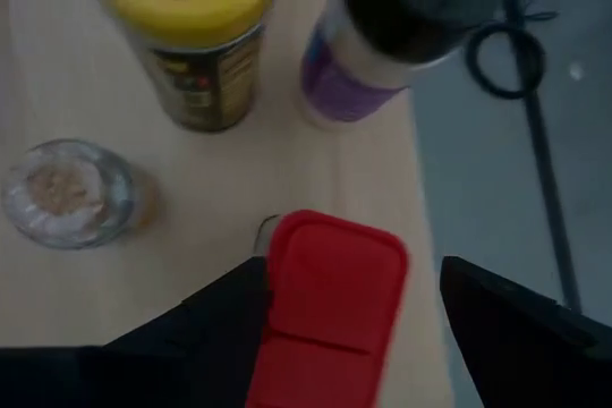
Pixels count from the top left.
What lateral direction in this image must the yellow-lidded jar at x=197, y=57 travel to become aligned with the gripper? Right.
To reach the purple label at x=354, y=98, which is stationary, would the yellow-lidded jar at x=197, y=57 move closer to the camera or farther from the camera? Farther.
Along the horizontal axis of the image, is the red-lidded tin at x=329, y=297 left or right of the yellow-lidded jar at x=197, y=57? Right.
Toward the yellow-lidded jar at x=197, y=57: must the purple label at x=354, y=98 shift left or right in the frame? Left.
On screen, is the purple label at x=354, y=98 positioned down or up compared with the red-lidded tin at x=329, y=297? Up.
